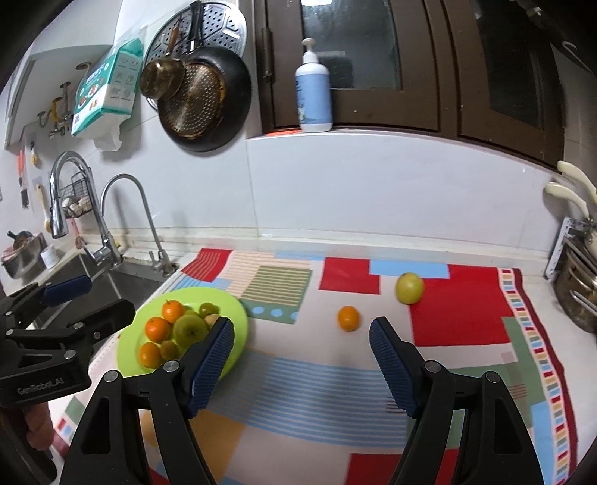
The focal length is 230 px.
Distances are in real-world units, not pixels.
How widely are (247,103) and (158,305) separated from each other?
39.1 cm

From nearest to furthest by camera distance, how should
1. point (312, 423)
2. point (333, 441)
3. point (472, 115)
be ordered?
point (333, 441), point (312, 423), point (472, 115)

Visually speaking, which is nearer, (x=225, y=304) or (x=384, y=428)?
(x=384, y=428)

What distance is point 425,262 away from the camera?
400 mm

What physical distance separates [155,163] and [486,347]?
758 mm

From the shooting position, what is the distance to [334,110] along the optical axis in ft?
1.25

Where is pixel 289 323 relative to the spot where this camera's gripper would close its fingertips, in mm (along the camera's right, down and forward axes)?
(-19, 61, 195)

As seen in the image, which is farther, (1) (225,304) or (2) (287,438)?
(1) (225,304)

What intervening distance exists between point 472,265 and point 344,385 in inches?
14.06

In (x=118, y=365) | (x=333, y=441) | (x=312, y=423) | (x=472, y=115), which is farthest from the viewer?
(x=472, y=115)

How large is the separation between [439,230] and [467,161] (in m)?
0.15

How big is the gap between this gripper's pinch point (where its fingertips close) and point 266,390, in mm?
161

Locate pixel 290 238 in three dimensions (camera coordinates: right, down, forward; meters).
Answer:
(-0.024, -0.037, 0.468)

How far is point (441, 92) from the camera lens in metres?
0.30

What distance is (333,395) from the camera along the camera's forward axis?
8.72 inches

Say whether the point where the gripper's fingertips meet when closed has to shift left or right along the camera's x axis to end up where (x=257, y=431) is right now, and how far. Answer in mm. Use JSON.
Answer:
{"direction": "left", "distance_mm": 47}

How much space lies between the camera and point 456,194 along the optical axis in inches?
13.43

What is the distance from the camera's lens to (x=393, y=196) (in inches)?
14.91

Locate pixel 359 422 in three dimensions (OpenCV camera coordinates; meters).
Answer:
(0.060, 0.173, 0.188)

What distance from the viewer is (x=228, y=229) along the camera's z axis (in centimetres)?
50.0

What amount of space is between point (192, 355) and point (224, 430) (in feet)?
0.60

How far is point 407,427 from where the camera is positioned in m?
0.17

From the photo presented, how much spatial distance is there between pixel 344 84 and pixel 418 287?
396mm

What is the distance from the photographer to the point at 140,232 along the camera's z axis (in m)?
0.58

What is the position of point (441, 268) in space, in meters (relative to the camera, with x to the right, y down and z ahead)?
(0.267, 0.022, 0.380)

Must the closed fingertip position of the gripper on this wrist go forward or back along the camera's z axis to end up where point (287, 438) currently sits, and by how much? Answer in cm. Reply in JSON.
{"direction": "forward", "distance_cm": 4.9}

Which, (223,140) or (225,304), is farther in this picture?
(223,140)
